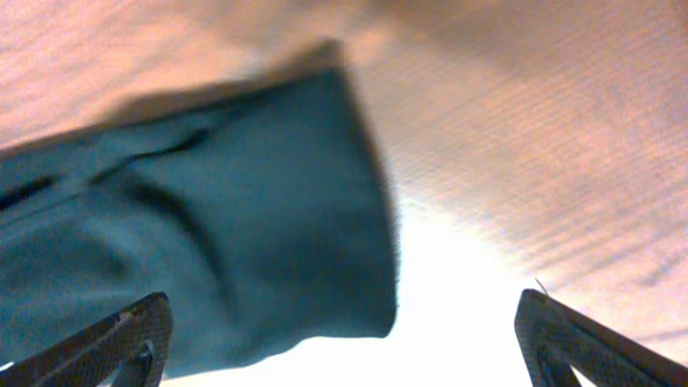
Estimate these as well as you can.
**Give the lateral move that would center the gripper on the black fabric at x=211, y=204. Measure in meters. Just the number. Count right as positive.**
-0.075

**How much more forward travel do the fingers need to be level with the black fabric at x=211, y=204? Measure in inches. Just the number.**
4.2

